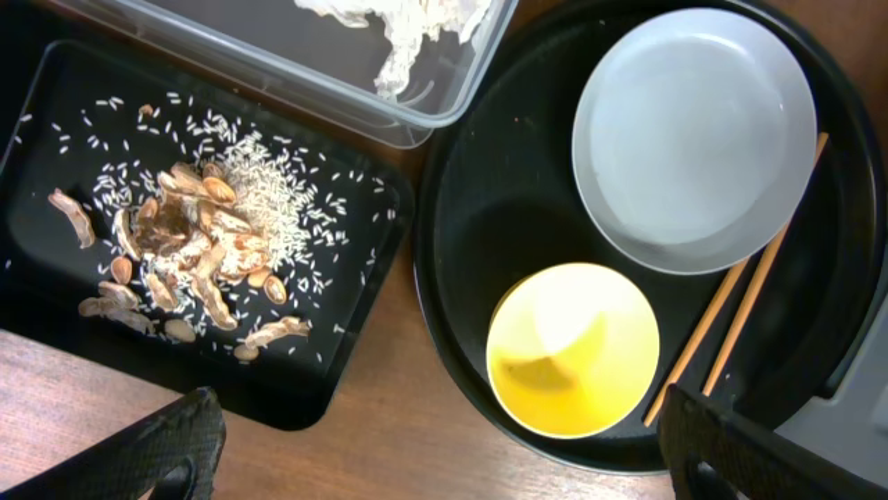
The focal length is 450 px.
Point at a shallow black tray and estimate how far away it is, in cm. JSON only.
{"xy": [279, 389], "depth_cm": 32.5}
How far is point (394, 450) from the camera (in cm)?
34.5
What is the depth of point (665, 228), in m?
0.347
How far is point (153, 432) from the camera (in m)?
0.073
